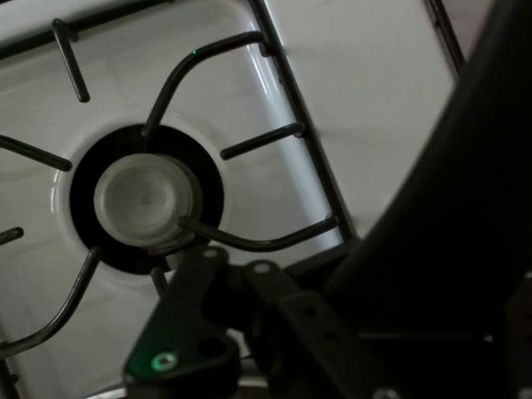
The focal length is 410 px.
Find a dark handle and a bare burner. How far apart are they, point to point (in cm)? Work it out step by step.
Dark handle: pixel (503, 148), depth ~ 7.0 cm
Bare burner: pixel (146, 198), depth ~ 26.6 cm
Difference across the image ~ 12.7 cm
Depth difference = 26.6 - 7.0 = 19.6 cm
Total distance = sqrt(difference across the image**2 + depth difference**2) = sqrt(12.7**2 + 19.6**2) = 23.4 cm
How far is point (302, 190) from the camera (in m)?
0.28
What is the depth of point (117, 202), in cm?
26.4
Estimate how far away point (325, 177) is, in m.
0.27
